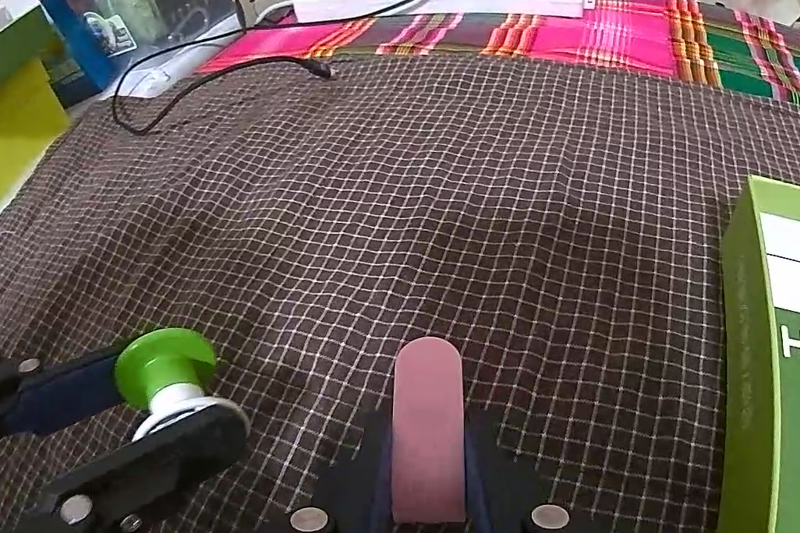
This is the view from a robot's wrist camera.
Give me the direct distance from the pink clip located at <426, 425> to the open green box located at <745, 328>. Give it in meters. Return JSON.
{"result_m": 0.095}
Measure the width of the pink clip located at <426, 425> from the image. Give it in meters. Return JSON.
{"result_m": 0.018}
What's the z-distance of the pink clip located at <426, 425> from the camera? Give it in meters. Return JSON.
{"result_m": 0.115}
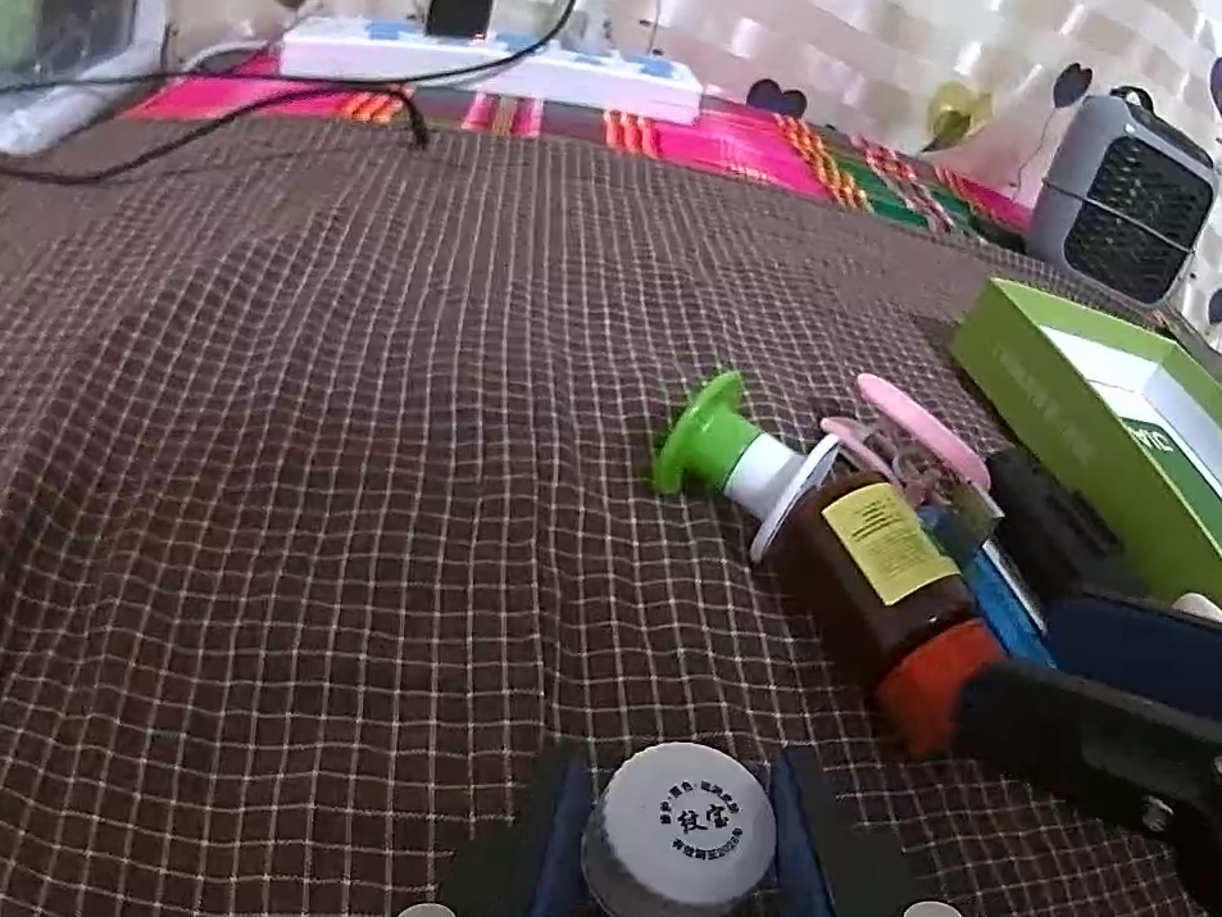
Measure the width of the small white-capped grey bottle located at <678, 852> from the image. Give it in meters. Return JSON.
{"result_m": 0.030}
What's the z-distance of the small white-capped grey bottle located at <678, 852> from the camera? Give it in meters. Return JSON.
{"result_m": 0.107}
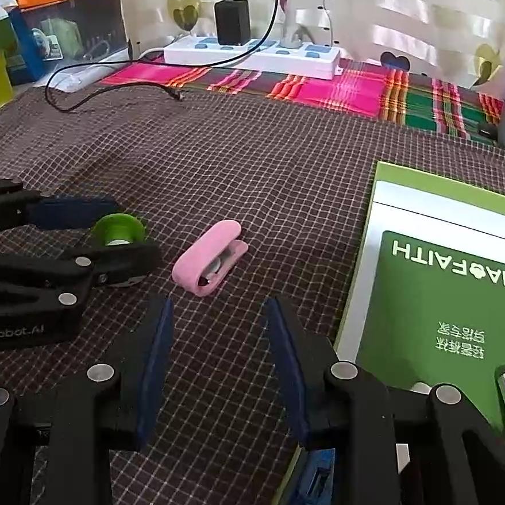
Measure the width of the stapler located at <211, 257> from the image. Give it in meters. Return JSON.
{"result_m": 0.027}
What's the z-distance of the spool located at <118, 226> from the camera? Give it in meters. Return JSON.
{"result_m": 0.208}
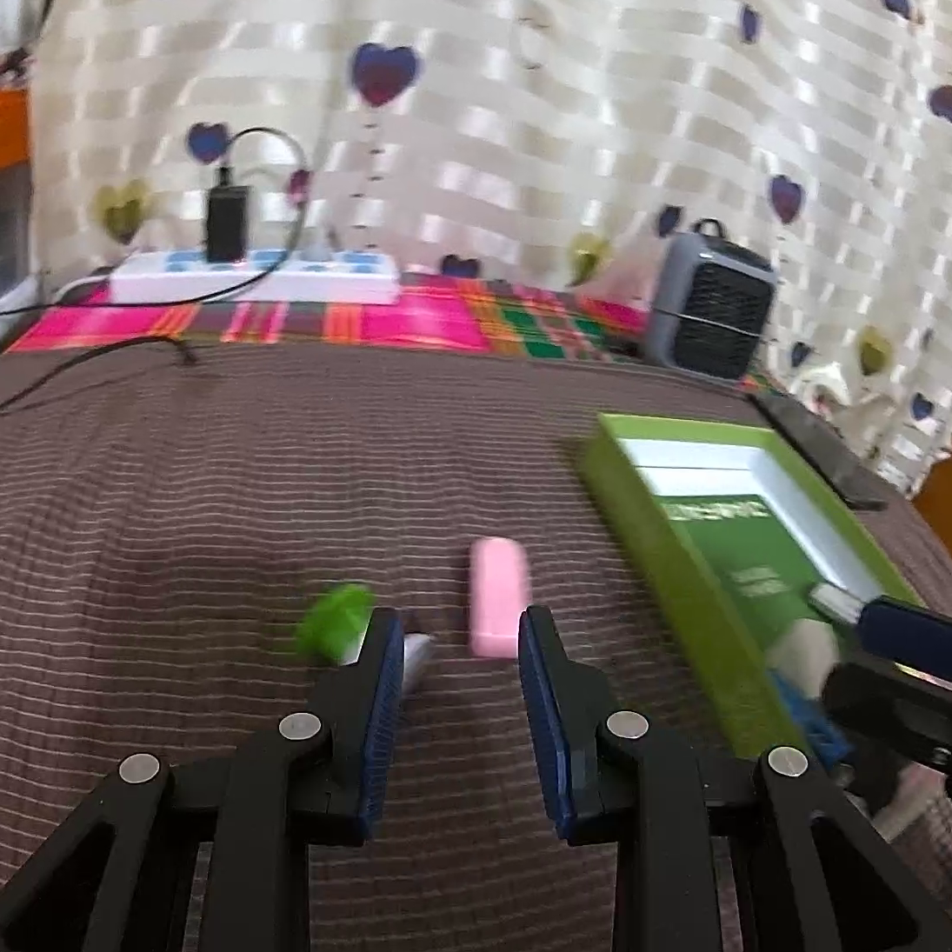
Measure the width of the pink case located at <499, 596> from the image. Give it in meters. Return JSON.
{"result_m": 0.022}
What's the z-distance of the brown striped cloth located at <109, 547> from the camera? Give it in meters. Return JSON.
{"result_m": 0.189}
